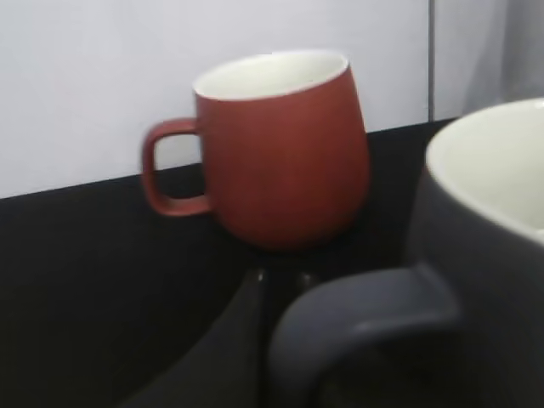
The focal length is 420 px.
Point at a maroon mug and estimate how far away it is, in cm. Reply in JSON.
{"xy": [284, 153], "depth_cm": 17.8}
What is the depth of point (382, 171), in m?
0.259
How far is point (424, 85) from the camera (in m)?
0.303
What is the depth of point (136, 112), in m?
0.296
